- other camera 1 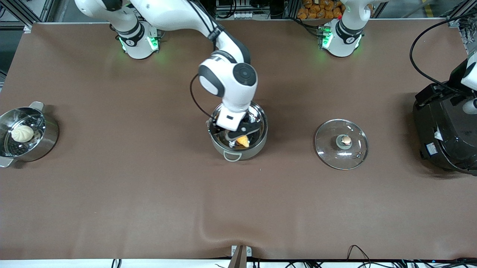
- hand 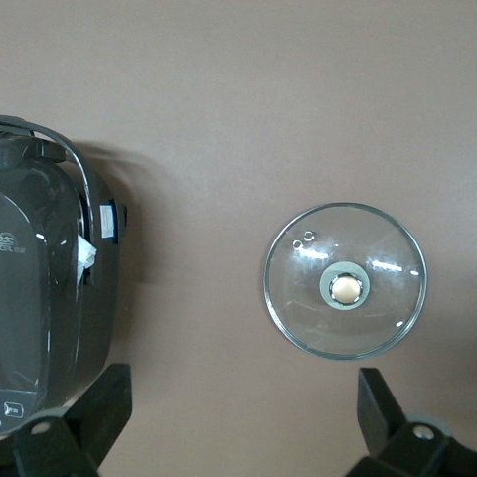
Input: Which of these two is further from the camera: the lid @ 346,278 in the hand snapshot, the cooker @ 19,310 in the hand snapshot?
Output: lid
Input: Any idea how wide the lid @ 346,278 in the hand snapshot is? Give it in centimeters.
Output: 24.2
